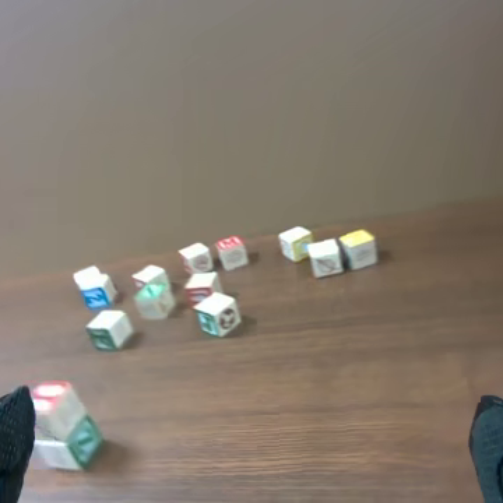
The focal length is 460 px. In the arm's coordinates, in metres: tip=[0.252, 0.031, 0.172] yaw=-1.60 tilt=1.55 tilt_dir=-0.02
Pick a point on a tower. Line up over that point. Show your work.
Tower: pixel (59, 422)
Going straight down, the gripper lands: below the picture
Offset right in the picture: about -0.183 m
Offset up in the picture: about 0.169 m
Picture right, in the arm's axes = (cos(yaw), sin(yaw)) = (cos(-1.60), sin(-1.60)) = (-0.029, -1.000)
Picture up, in the arm's axes = (-sin(yaw), cos(yaw)) = (1.000, -0.029)
Move = offset right * picture right + offset up * picture up = -0.183 * (-0.029, -1.000) + 0.169 * (1.000, -0.029) = (0.174, 0.178) m
Target = tip + move = (0.252, 0.031) + (0.174, 0.178) = (0.426, 0.209) m
Length of the move = sqrt(0.174^2 + 0.178^2) = 0.249 m
Lined up already (within 0.02 m)? 0.249 >= 0.02, so no
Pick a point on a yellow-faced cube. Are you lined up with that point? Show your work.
Yellow-faced cube: pixel (358, 248)
Going straight down, the gripper lands: below the picture
Offset right in the picture: about 0.072 m
Offset up in the picture: about 0.374 m
Picture right, in the arm's axes = (cos(yaw), sin(yaw)) = (cos(-1.60), sin(-1.60)) = (-0.029, -1.000)
Picture up, in the arm's axes = (-sin(yaw), cos(yaw)) = (1.000, -0.029)
Move = offset right * picture right + offset up * picture up = 0.072 * (-0.029, -1.000) + 0.374 * (1.000, -0.029) = (0.372, -0.083) m
Target = tip + move = (0.252, 0.031) + (0.372, -0.083) = (0.624, -0.052) m
Length of the move = sqrt(0.372^2 + (-0.083)^2) = 0.381 m
Lined up (within 0.02 m)? 0.381 >= 0.02, so no
